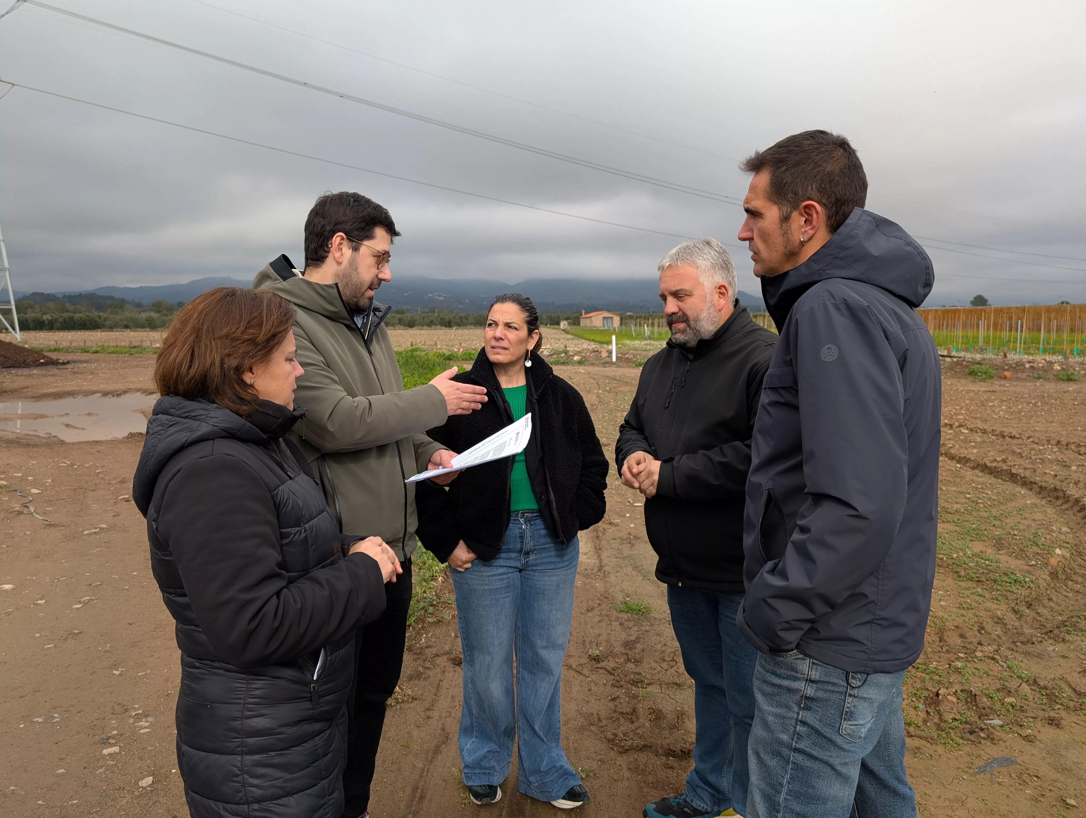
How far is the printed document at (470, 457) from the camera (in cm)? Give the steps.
Endpoints: (407, 482), (530, 415)
Actual span ~ 34.2 cm
Apparent span = sqrt((530 - 407)**2 + (482 - 415)**2) = 140 px
Focal length ~ 750 px
Distance from the camera = focal length * actual span / apparent span = 750 * 34.2 / 140 = 183.2 cm
